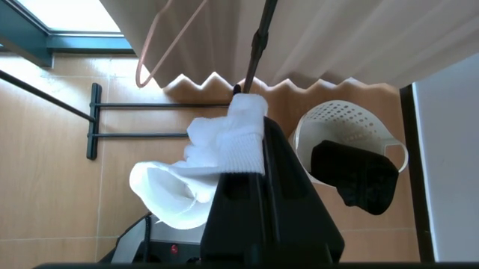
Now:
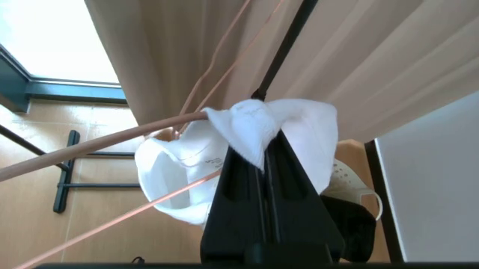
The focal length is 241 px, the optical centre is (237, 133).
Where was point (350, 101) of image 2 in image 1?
[382, 39]
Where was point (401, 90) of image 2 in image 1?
[449, 21]
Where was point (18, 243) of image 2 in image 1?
[63, 184]
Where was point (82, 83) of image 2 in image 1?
[97, 34]
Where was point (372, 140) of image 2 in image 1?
[409, 84]
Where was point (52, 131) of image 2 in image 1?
[76, 85]
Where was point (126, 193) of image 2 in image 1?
[150, 142]
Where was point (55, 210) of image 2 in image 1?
[88, 157]
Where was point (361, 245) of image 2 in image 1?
[380, 196]
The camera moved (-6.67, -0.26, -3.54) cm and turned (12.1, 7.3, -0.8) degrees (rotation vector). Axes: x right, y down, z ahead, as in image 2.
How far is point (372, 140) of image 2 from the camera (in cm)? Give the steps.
In image 1: (409, 84)
Lens distortion: small
With the camera's turn undone = (409, 84) rotated by (-12.1, -7.3, 0.8) degrees = (364, 139)
Parallax in x = 364 - 372 = -8 px, too small to triangulate
Estimated depth ≈ 148.6 cm
